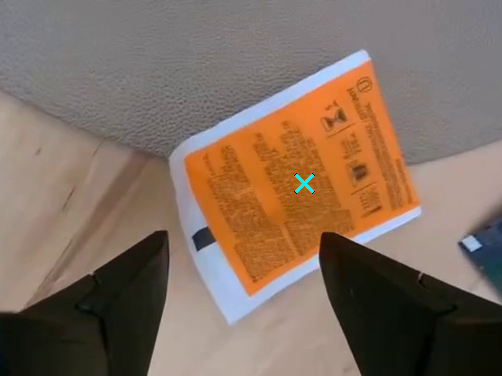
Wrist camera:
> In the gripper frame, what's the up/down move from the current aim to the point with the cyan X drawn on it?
Up by 0.018 m.
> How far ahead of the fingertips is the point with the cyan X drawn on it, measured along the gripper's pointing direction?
0.013 m.
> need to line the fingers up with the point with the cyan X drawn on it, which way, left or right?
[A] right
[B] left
[A] right
